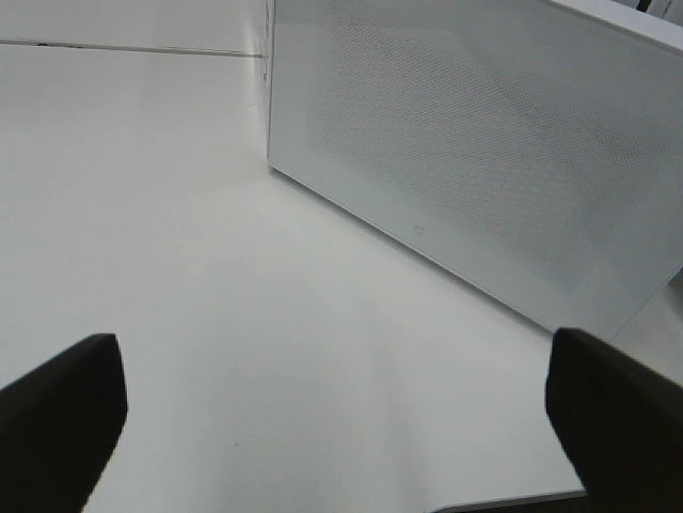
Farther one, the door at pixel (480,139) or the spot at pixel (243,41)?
Probably the spot at pixel (243,41).

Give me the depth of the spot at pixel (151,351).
I'd say 388mm.

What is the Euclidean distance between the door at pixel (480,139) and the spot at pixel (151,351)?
Around 279mm, point to point.

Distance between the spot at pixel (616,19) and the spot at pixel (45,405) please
The distance is about 301mm.

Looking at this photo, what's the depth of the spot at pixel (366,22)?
It's 360mm away.

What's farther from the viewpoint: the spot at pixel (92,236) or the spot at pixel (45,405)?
The spot at pixel (92,236), it's more distant.

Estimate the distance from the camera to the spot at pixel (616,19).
About 274mm from the camera.

